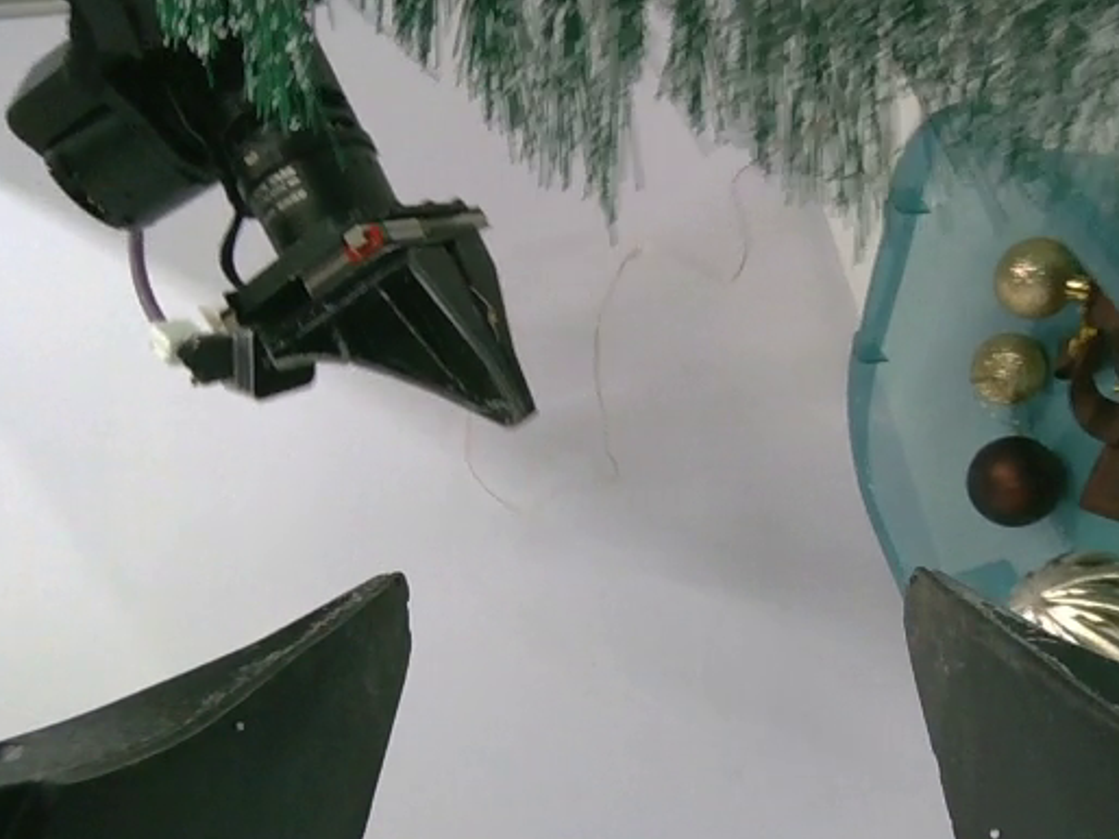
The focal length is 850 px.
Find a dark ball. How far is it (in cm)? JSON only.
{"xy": [1017, 482], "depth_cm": 43.0}
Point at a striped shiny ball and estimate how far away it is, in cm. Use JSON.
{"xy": [1102, 611], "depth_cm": 34.7}
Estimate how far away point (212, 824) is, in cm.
8.4
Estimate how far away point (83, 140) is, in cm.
34.1
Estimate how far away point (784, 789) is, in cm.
58.1
